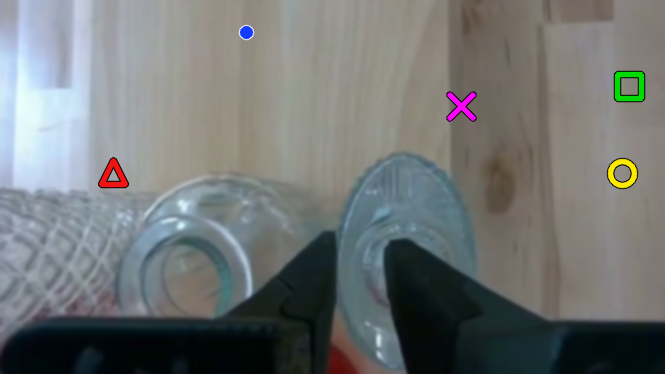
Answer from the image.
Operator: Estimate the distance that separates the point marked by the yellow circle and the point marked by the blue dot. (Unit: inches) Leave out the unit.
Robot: 9.1
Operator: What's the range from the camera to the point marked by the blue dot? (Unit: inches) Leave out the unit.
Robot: 7.5
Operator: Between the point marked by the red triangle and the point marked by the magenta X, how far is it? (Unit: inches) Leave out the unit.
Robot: 8.2
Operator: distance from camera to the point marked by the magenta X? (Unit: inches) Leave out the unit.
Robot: 8.7
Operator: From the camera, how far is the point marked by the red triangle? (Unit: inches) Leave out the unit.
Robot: 7.7
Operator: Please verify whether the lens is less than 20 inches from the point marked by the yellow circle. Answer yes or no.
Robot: yes
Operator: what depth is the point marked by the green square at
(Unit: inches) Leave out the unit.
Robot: 8.3
